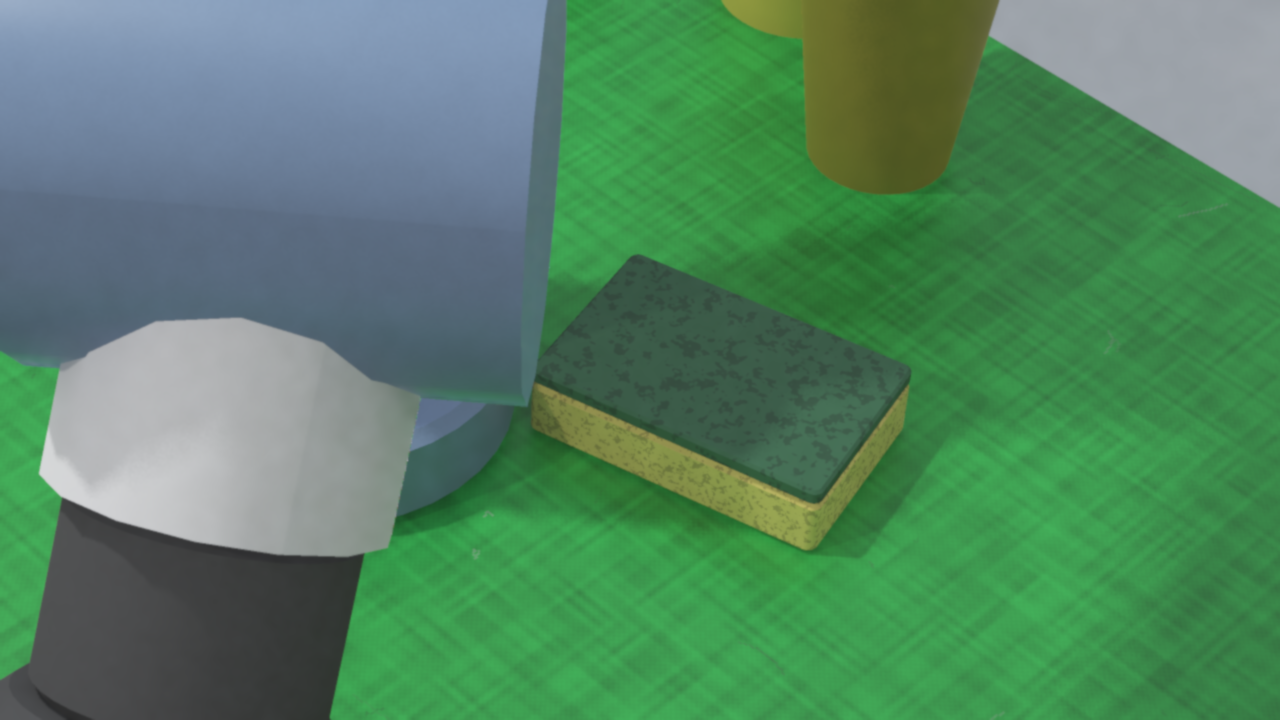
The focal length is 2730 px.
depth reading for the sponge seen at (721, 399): 86 centimetres
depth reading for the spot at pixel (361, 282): 48 centimetres
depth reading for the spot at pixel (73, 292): 49 centimetres
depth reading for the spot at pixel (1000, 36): 217 centimetres
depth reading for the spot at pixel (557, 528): 86 centimetres
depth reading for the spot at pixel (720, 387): 87 centimetres
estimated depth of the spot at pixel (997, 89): 103 centimetres
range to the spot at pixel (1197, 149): 208 centimetres
